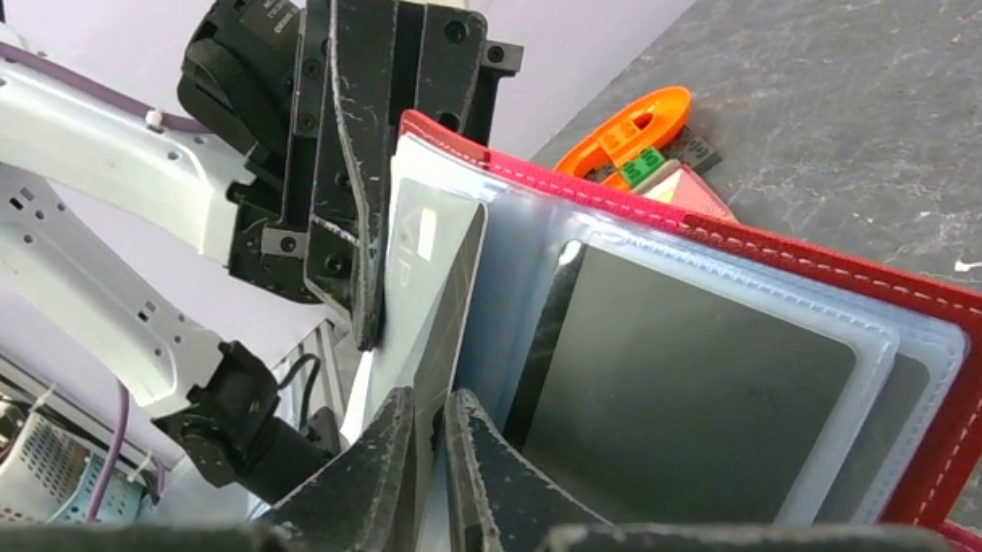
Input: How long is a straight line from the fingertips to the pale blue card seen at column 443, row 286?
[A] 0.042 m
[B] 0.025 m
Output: B
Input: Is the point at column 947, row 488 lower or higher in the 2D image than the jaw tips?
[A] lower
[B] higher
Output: A
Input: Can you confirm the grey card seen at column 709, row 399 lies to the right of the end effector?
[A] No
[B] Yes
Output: B
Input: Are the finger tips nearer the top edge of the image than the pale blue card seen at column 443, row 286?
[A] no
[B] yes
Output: A
